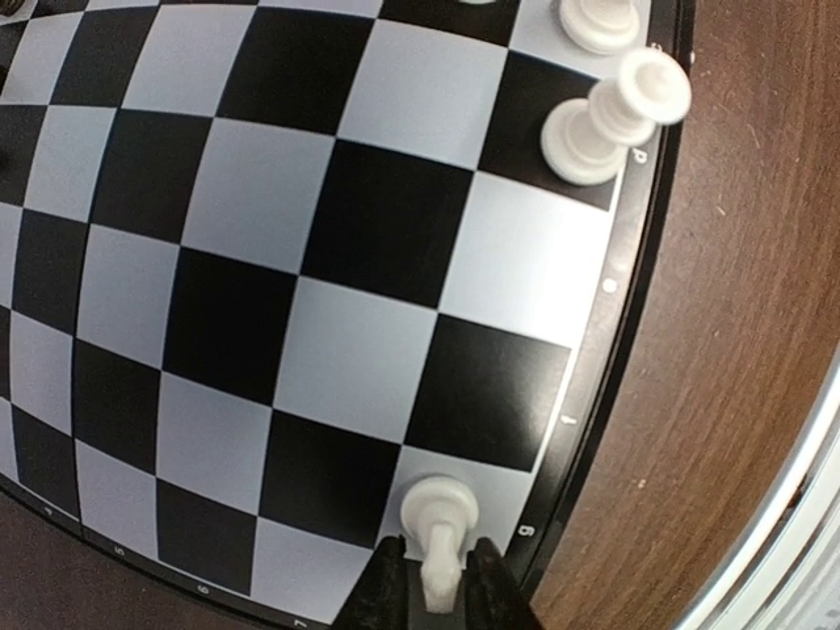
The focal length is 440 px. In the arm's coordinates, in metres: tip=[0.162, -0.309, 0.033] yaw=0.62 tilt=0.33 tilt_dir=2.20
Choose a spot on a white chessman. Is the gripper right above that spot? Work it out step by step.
White chessman: pixel (572, 150)
Spot straight below the gripper: (436, 557)
Offset right in the picture ~ 0.028 m
Offset up in the picture ~ 0.089 m
Picture right, in the arm's axes = (cos(yaw), sin(yaw)) = (cos(0.62), sin(0.62)) = (0.814, 0.581)
Picture up, in the arm's axes = (-sin(yaw), cos(yaw)) = (-0.581, 0.814)
Move = offset right * picture right + offset up * picture up = 0.028 * (0.814, 0.581) + 0.089 * (-0.581, 0.814) = (-0.029, 0.089) m
New position = tip + move = (0.162, -0.309) + (-0.029, 0.089) = (0.133, -0.220) m
Distance to move = sqrt((-0.029)**2 + 0.089**2) = 0.094 m
Lined up (within 0.02 m)? 0.094 >= 0.02, so no
